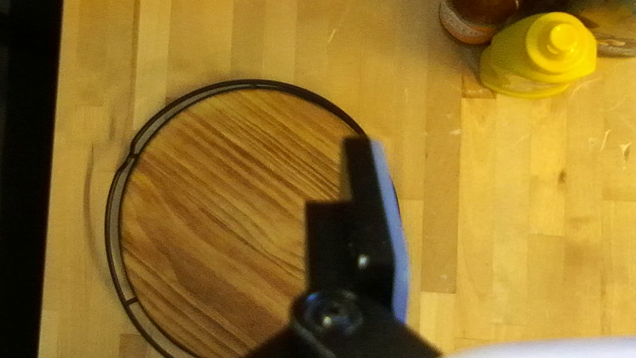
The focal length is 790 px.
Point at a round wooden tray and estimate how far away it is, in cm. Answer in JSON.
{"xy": [234, 158], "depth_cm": 65.4}
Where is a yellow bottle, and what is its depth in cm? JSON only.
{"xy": [540, 53], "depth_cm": 51.8}
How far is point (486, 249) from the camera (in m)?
0.643
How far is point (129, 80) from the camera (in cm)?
70.0
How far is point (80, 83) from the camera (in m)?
0.706
